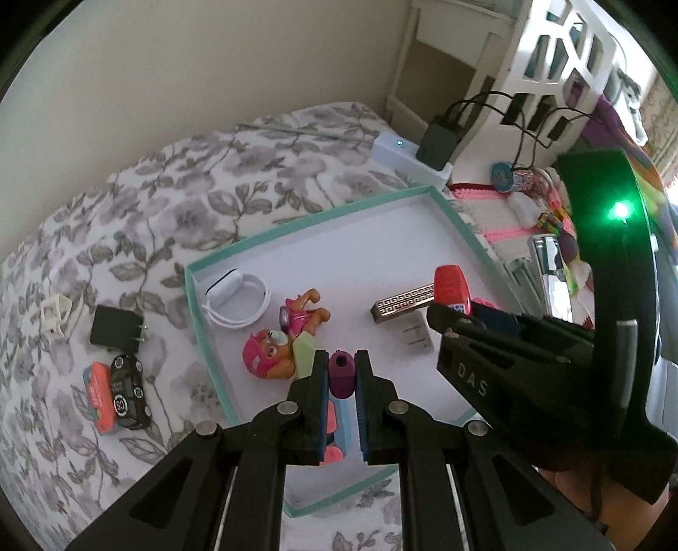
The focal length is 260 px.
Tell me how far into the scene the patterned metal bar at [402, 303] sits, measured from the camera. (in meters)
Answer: 0.224 meters
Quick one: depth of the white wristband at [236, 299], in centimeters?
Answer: 22.8 centimeters
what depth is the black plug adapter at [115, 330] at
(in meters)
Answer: 0.177 meters
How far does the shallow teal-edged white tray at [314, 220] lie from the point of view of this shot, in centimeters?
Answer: 25.0 centimeters
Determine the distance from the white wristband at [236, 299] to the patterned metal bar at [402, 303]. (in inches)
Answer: 5.9 inches
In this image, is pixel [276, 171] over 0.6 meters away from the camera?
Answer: Nope
